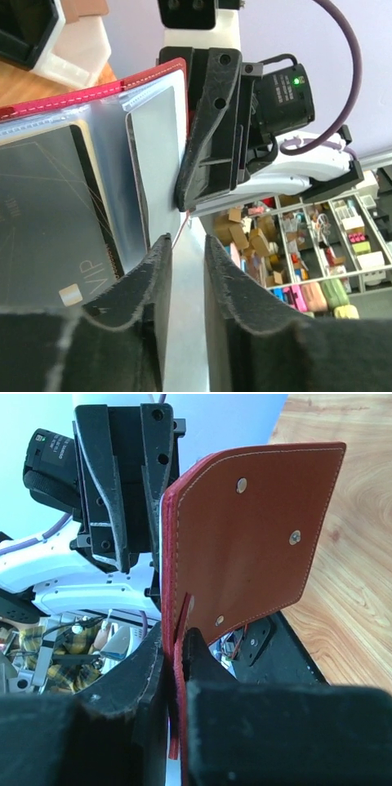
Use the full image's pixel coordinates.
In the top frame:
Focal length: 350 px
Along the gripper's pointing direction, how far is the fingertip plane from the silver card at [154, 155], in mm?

approx. 51 millimetres

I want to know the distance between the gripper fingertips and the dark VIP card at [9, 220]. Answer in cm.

approx. 7.1 centimetres

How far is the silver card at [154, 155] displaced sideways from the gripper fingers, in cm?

1.8 centimetres to the left

